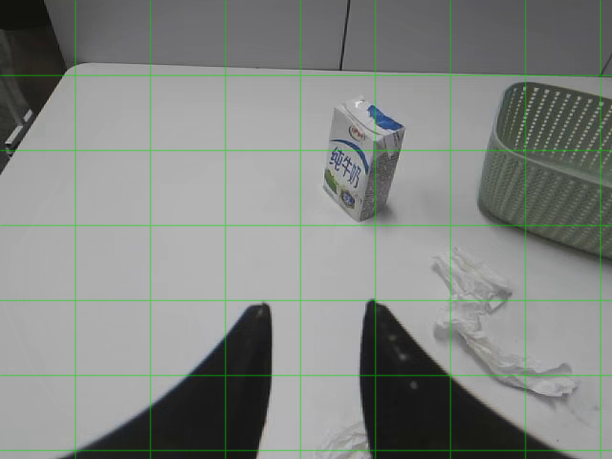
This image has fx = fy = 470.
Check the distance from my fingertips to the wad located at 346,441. approximately 257 mm
